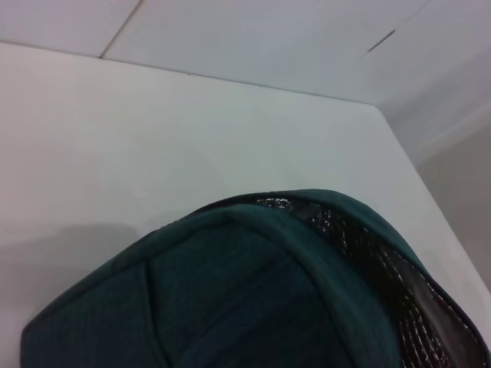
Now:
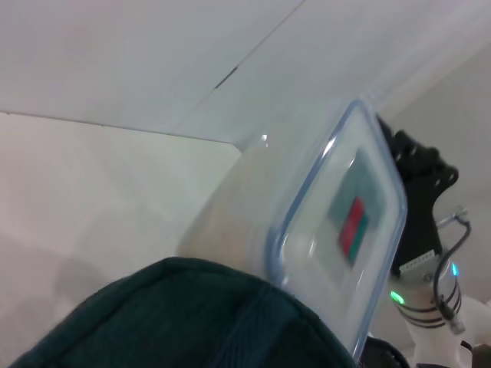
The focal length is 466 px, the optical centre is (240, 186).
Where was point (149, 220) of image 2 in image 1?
[294, 176]
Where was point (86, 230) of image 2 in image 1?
[244, 181]
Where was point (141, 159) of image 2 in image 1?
[290, 119]
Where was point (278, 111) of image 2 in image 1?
[429, 74]
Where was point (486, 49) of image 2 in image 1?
out of view
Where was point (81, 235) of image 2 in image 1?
[241, 185]
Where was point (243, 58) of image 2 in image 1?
[402, 22]
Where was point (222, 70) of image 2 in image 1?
[379, 34]
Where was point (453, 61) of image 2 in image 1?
out of view
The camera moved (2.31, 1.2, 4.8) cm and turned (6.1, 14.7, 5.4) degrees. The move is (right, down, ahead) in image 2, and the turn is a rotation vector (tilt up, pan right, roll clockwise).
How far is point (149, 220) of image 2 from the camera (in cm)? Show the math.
Match in image 1: (294, 176)
Lens distortion: small
Without the rotation = (294, 176) rotated by (-6.1, -14.7, -5.4) degrees = (175, 227)
Shift in x = 175 - 149 = 26 px
Pixels from centre = 175 - 240 = -65 px
Depth = (focal length × move right - pixels from centre × move ahead) / shift = (466 × 2.31 - (-65) × 4.8) / 26 = (1076.46 - (-312)) / 26 = 1388.46 / 26 = 53.4 cm
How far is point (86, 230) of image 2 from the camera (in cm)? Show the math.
Match in image 1: (244, 181)
Lens distortion: small
Without the rotation = (244, 181) rotated by (-6.1, -14.7, -5.4) degrees = (124, 237)
Shift in x = 124 - 86 = 38 px
Pixels from centre = 124 - 240 = -116 px
Depth = (focal length × move right - pixels from centre × move ahead) / shift = (466 × 2.31 - (-116) × 4.8) / 38 = (1076.46 - (-556.8)) / 38 = 1633.26 / 38 = 43.0 cm
